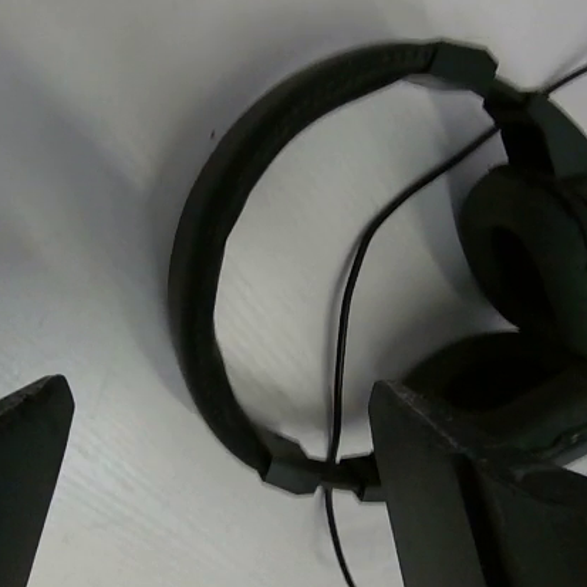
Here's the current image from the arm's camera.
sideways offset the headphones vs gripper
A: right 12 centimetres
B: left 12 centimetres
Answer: A: right 12 centimetres
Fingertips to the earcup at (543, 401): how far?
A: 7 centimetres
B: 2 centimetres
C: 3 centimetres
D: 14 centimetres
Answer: D: 14 centimetres
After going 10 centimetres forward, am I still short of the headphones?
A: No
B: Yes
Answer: A: No
